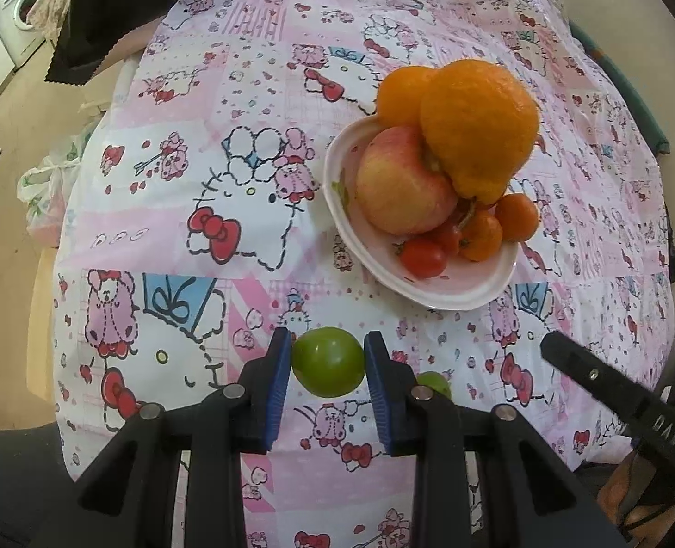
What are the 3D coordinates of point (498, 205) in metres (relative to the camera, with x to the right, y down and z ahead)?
(0.146, -0.061, 0.222)

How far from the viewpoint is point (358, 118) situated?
0.849ft

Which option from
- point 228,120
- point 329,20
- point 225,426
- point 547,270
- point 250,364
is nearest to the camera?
point 225,426

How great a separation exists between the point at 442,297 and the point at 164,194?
0.23 m

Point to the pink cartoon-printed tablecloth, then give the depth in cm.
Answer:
(242, 107), 22.6 cm

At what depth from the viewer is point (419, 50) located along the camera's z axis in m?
0.34

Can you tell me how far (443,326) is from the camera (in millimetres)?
223

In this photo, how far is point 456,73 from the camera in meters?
0.13

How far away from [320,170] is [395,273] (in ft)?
0.34

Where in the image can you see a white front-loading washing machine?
(24, 2)

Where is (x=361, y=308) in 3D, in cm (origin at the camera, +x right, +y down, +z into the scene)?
(1.7, 2.5, 20.6)

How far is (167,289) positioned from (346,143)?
18.5cm

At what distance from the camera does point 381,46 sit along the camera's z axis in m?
0.32

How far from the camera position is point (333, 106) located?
25.5 centimetres

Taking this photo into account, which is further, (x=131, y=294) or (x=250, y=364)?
(x=131, y=294)

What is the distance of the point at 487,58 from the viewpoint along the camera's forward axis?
37.3cm

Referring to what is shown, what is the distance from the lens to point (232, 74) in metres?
0.23

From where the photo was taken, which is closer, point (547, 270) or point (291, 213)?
point (291, 213)

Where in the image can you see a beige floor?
(5, 164)

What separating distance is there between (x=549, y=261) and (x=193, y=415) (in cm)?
36.9
